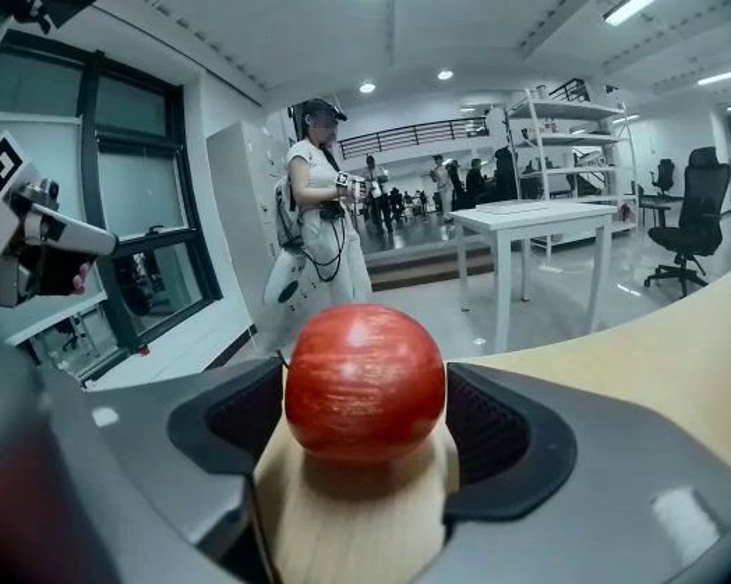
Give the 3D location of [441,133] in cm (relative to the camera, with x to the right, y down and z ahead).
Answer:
(225.2, -454.7, 486.8)

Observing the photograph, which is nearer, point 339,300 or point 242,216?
point 339,300

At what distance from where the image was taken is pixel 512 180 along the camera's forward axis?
2335 millimetres

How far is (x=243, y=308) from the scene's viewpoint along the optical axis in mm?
1836

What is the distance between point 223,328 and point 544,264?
3.18 m

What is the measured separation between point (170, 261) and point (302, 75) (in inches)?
106.61

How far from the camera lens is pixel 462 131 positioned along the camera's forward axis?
4.82 m

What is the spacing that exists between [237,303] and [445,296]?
189.9cm

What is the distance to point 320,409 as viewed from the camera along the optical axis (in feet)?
0.22

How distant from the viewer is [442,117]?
15.165ft

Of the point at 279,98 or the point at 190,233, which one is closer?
the point at 190,233

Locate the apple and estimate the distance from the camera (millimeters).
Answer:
[366, 379], 66 millimeters

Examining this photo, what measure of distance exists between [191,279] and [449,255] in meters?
2.78

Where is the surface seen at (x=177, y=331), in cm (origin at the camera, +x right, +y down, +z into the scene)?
(-145.0, 35.4, 133.8)

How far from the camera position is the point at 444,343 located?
129.8 cm

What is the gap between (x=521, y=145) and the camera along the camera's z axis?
1.93 metres

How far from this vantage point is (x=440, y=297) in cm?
185.5

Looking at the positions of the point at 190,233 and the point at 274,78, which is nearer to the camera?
the point at 190,233
